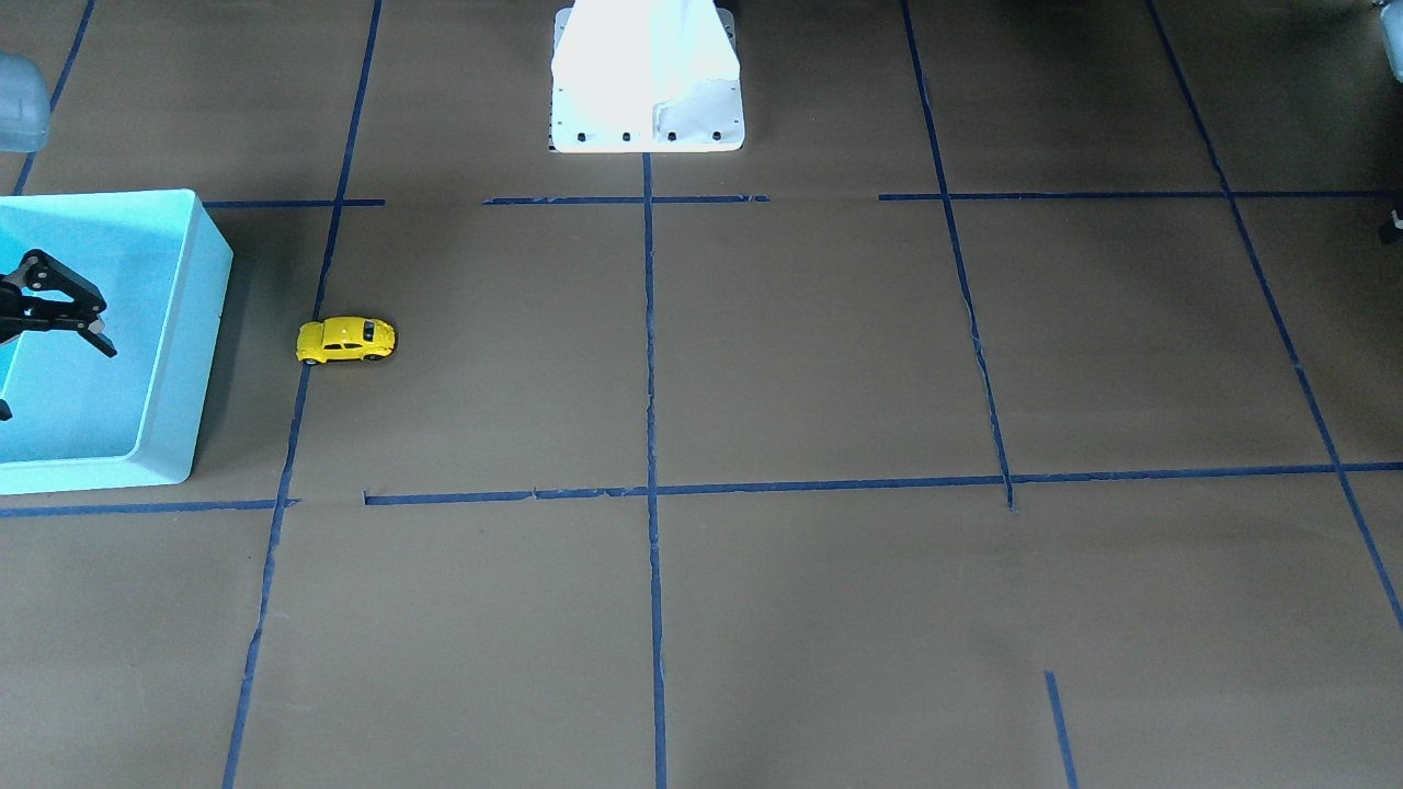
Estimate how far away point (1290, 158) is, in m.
1.074
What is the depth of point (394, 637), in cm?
76.0
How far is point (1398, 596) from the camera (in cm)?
81.7
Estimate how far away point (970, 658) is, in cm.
77.7
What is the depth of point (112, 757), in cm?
70.5
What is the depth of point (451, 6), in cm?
112.3
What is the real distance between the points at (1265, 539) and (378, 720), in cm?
95.9
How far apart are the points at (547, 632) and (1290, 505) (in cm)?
83.8
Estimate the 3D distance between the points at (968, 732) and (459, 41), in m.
1.103
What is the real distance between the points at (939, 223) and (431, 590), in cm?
77.0
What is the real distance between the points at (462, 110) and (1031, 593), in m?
0.945
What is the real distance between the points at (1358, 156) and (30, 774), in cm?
174.8
